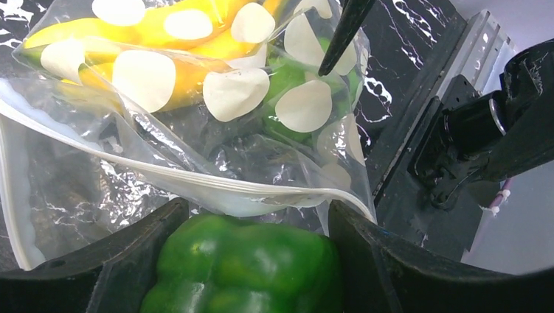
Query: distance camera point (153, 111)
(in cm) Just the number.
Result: 13.1
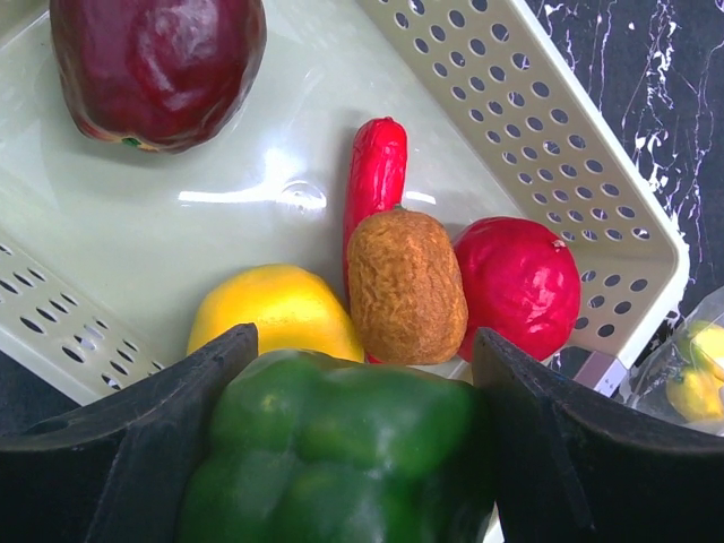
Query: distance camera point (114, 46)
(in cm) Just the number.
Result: 15.6
